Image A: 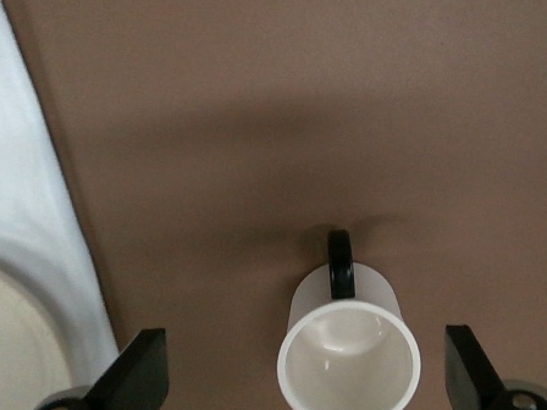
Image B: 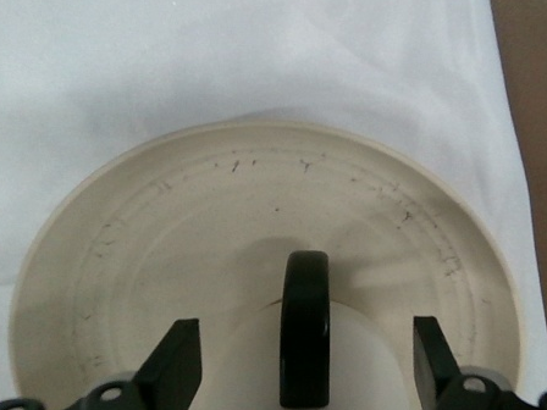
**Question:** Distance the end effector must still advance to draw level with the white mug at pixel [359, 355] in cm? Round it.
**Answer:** 3 centimeters along the approach axis.

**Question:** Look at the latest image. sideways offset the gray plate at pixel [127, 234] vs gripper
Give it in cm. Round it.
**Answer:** 9 centimeters left or so.

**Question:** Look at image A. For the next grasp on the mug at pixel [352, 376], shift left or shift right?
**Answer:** That's right.

